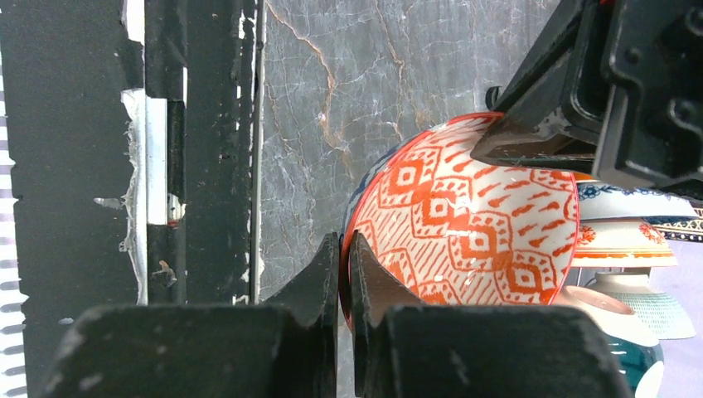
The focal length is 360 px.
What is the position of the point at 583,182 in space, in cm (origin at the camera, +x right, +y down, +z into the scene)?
(19.2, -1.4, 29.3)

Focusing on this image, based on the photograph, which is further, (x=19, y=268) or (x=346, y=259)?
(x=19, y=268)

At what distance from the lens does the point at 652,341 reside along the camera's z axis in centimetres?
28.6

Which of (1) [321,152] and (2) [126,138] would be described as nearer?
(2) [126,138]

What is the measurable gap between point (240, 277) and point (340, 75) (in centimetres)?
15.3

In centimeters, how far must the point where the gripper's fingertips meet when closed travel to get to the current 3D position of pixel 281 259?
11.0

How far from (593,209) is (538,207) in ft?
0.485

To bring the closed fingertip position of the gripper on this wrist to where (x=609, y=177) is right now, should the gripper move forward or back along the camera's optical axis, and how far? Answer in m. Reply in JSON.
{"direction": "back", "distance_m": 0.074}

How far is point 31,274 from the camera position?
0.170m

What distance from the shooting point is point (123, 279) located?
19.2 centimetres

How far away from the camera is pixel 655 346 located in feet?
0.933

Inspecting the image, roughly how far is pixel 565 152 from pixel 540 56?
3.6cm

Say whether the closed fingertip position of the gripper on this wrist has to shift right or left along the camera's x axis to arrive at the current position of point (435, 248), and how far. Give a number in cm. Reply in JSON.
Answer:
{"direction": "right", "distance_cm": 4.7}

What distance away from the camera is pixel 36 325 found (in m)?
0.174

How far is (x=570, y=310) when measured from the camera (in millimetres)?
36

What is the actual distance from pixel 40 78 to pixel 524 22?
38.9cm

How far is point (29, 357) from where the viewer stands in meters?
0.174

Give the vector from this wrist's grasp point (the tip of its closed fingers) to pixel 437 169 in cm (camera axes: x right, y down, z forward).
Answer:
(4.5, -3.2, 2.7)

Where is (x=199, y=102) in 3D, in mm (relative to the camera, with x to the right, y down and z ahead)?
(-85, -55, 202)

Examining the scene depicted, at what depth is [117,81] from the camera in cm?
17.7

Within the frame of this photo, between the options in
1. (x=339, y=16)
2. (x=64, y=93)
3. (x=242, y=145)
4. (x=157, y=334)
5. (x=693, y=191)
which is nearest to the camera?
(x=157, y=334)

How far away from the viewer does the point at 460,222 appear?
0.625 ft

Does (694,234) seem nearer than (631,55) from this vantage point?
No

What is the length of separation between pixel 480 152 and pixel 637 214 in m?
0.194

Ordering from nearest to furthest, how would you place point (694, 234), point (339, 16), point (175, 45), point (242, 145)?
1. point (175, 45)
2. point (242, 145)
3. point (339, 16)
4. point (694, 234)

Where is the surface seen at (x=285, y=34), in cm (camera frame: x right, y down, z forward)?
(-4.0, -10.4, 22.5)

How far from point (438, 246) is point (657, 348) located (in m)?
0.241
